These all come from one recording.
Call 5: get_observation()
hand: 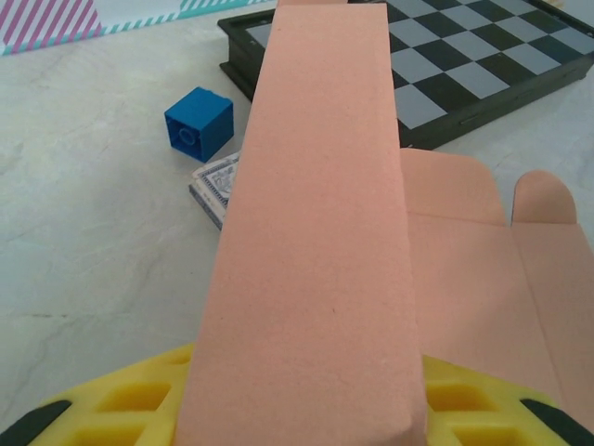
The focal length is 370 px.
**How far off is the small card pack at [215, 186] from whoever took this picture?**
roughly 23.3 cm

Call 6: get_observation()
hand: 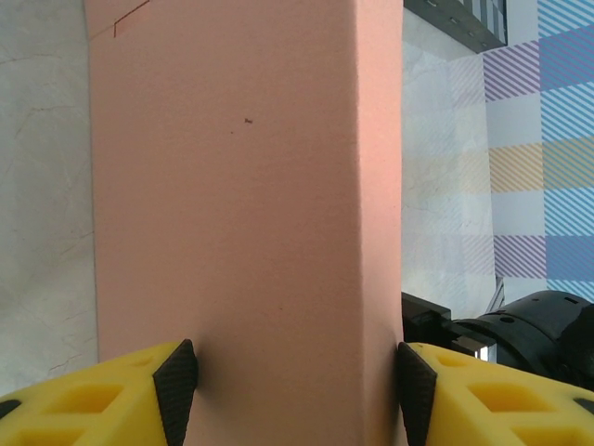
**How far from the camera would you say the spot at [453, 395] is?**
roughly 6.3 cm

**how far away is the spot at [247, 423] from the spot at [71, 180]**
roughly 9.4 cm

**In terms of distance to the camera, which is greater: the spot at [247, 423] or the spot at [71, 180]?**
the spot at [71, 180]

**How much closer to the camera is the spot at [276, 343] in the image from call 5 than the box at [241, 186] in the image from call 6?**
2.0 cm

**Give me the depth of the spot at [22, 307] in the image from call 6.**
roughly 10.9 cm

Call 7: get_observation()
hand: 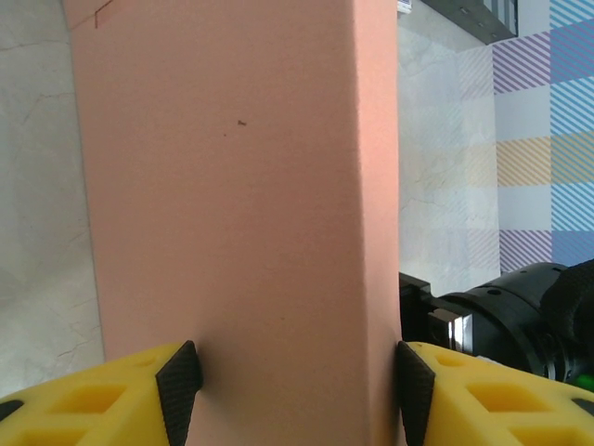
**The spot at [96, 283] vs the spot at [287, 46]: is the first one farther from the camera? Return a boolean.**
true

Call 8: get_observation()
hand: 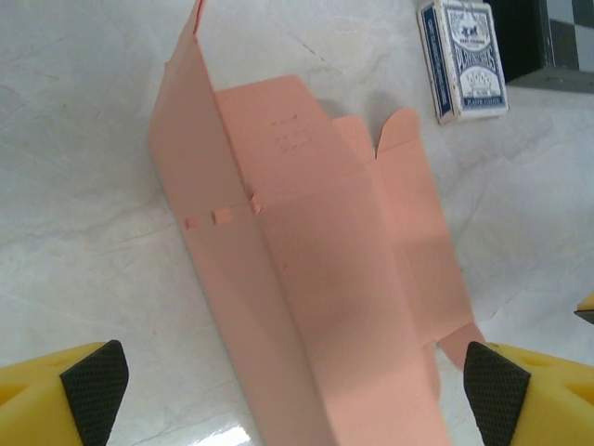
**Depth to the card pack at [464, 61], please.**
roughly 27.4 cm

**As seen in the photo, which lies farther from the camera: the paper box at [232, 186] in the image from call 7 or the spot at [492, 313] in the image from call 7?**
the spot at [492, 313] in the image from call 7

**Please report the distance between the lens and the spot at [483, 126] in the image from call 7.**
roughly 55.9 cm

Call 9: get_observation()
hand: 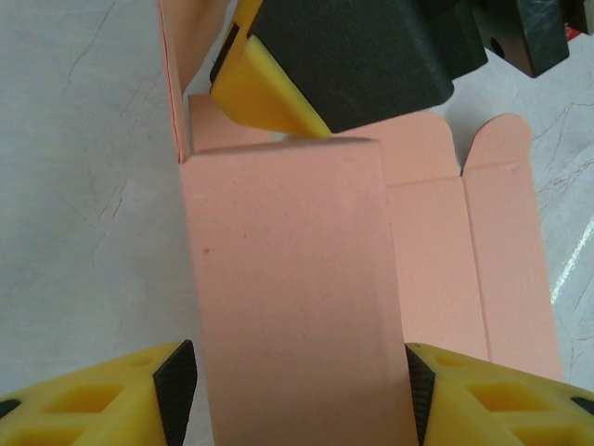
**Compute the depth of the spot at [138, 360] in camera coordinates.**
roughly 7.7 cm

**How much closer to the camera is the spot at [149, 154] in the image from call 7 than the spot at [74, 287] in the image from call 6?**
2.3 cm

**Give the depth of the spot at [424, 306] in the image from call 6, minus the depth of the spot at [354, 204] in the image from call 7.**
7.0 cm

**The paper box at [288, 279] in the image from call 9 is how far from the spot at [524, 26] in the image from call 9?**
roughly 7.8 cm

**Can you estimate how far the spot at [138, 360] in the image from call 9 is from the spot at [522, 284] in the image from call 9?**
roughly 20.4 cm

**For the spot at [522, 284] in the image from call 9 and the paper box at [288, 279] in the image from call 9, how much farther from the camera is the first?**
roughly 13.0 cm

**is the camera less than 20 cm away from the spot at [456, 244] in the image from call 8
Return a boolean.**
false

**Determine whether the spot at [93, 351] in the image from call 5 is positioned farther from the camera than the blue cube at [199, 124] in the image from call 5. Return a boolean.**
false

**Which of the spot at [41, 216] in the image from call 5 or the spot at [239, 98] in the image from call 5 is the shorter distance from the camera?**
the spot at [41, 216] in the image from call 5

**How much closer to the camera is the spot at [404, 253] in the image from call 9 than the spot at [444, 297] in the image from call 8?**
8.8 cm

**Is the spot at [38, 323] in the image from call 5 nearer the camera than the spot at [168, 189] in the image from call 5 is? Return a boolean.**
true

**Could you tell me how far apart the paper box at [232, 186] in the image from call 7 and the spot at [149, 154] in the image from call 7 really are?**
roughly 3.1 cm

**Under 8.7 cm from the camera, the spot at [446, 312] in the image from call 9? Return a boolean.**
false

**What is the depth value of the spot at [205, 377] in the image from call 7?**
roughly 9.5 cm

